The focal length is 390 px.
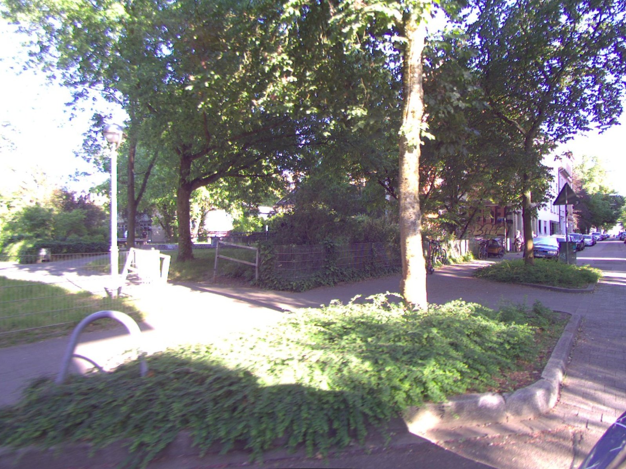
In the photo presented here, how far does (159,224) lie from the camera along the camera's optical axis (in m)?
51.2

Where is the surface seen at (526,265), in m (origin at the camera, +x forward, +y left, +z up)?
(12.11, -6.67, -0.94)

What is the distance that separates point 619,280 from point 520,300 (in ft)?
19.7

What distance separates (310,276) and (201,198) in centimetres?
3164

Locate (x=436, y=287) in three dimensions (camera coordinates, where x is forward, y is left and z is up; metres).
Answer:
(10.86, -3.44, -1.41)

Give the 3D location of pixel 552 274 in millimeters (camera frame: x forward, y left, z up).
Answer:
(10676, -6605, -1074)

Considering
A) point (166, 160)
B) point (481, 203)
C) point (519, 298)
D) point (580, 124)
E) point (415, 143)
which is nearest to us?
point (415, 143)

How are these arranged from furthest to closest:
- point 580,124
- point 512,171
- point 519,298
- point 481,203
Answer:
point 481,203, point 512,171, point 580,124, point 519,298

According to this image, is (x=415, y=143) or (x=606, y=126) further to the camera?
(x=606, y=126)

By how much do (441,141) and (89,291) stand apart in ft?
27.2

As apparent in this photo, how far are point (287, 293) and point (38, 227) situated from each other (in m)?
22.6

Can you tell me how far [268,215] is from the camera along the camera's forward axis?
10616 mm

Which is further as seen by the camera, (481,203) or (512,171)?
(481,203)

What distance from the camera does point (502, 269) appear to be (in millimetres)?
12989

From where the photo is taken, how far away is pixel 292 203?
11.3m

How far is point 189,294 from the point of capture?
9.48 metres

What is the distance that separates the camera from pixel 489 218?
32077 mm

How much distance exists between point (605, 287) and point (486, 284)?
2.72 meters

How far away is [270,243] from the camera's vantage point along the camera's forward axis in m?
10.5

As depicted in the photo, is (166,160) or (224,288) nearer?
(224,288)

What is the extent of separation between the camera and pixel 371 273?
12829 millimetres

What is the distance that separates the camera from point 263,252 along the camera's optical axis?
10552 mm

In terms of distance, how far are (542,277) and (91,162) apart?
19771 millimetres
